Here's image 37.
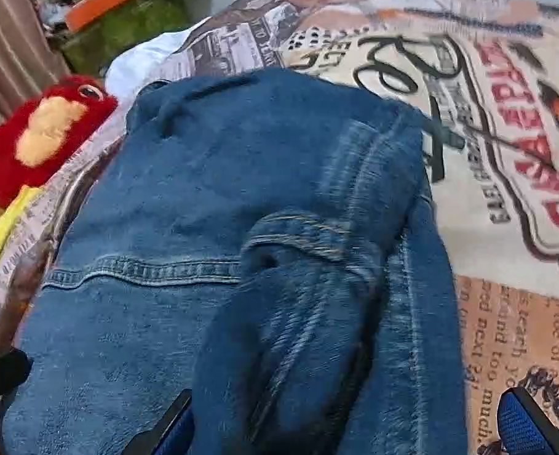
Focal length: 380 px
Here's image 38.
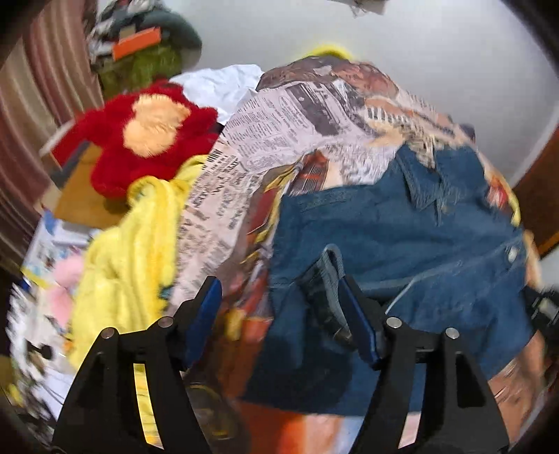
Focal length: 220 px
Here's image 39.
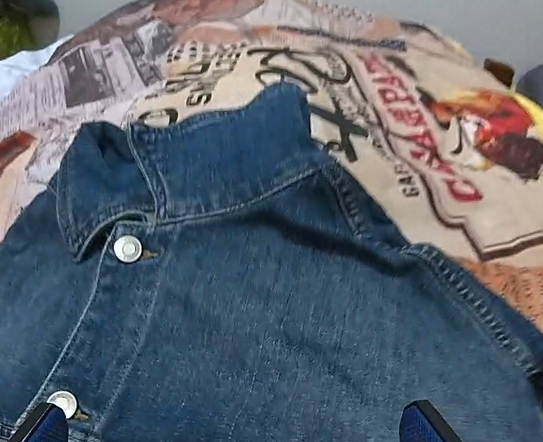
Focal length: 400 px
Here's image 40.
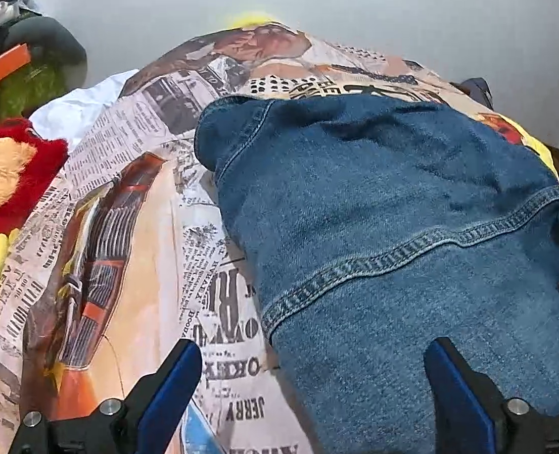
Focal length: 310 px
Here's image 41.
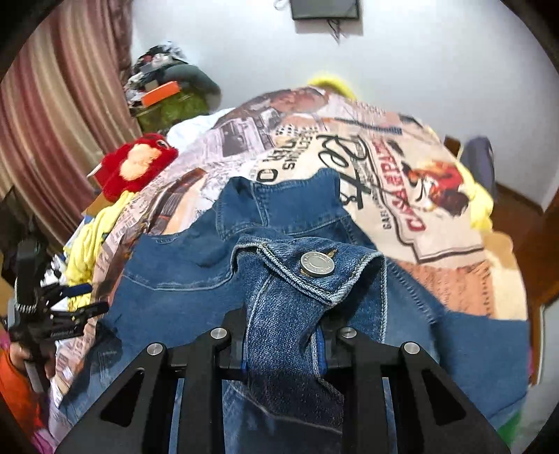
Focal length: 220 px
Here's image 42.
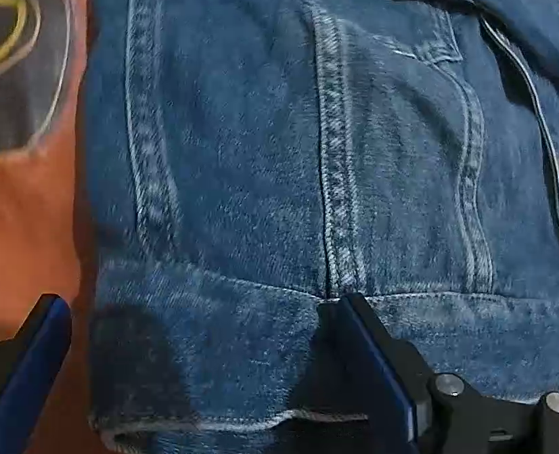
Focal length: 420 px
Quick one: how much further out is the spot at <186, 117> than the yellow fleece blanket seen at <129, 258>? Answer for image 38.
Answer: 0.179 m.
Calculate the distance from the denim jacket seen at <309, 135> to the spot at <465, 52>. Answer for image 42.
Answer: 0.104 m.
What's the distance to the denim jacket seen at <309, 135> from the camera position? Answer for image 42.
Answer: 0.132 m.
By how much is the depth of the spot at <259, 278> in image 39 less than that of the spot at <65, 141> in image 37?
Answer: 0.381 m.
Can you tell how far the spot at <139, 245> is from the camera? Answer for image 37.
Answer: 0.178 m.
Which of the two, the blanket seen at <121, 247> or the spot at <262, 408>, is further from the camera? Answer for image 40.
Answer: The blanket seen at <121, 247>.
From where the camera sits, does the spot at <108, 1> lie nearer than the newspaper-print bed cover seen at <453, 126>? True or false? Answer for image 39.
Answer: False.
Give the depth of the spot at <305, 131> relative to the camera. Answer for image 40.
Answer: 0.219 m.
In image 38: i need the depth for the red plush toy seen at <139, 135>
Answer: 0.287 m.
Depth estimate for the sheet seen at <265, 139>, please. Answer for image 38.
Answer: 0.355 m.
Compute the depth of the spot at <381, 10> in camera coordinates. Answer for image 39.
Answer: 1.252 m.
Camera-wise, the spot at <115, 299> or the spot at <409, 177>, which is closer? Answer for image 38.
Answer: The spot at <115, 299>.
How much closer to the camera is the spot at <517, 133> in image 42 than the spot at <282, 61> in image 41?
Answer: 0.937 m.
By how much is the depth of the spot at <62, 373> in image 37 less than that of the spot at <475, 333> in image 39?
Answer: 0.052 m.
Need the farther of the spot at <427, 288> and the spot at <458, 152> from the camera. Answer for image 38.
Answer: The spot at <458, 152>.
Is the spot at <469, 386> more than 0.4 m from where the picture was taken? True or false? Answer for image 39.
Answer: False.
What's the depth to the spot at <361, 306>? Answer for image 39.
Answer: 0.195 m.
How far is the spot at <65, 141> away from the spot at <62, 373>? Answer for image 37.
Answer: 0.577 m.
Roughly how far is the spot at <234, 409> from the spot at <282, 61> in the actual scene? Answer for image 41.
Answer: 1.643 m.
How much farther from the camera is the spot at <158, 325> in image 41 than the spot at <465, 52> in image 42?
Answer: 0.044 m.
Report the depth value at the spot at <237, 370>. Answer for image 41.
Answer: 0.065 m.
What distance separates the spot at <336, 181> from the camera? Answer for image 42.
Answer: 0.130 m.
